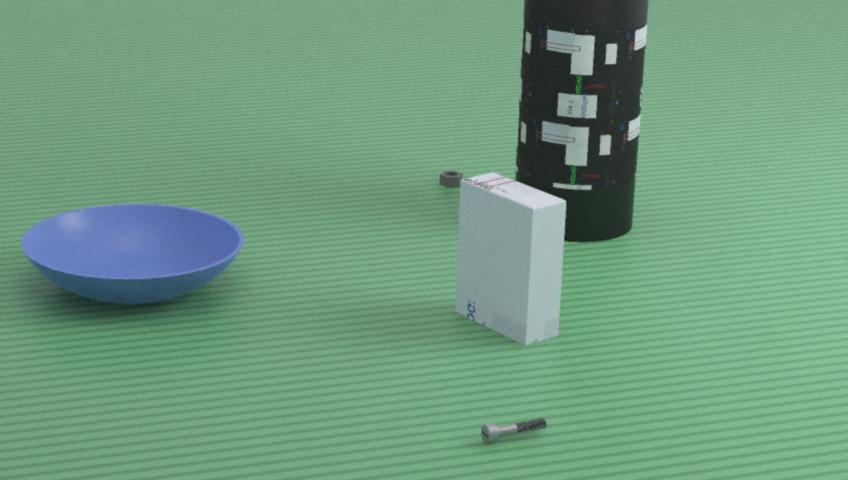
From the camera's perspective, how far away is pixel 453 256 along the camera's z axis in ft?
4.551

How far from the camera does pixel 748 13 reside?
2122 mm

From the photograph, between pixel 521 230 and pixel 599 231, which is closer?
pixel 521 230

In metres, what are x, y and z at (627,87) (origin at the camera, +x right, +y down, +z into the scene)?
(0.143, -0.108, 1.396)

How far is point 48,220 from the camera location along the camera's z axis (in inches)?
52.51

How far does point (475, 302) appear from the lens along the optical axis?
126.9 cm

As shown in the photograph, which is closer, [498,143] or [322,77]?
[498,143]

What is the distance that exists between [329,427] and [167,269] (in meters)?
0.260

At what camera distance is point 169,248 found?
1355 mm

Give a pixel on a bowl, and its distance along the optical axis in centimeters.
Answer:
(132, 251), 135.5 centimeters

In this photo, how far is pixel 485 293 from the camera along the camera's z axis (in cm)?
125.9

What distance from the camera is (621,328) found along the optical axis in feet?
4.173

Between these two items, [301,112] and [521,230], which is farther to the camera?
[301,112]

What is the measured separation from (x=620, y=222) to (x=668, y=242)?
0.123 feet

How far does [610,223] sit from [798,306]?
0.167 metres

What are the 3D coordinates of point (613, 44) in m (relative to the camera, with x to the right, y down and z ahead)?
(0.132, -0.136, 1.377)

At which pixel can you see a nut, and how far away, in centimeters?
(451, 178), 152.9 centimeters

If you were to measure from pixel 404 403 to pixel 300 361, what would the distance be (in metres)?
0.085

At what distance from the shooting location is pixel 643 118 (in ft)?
5.672
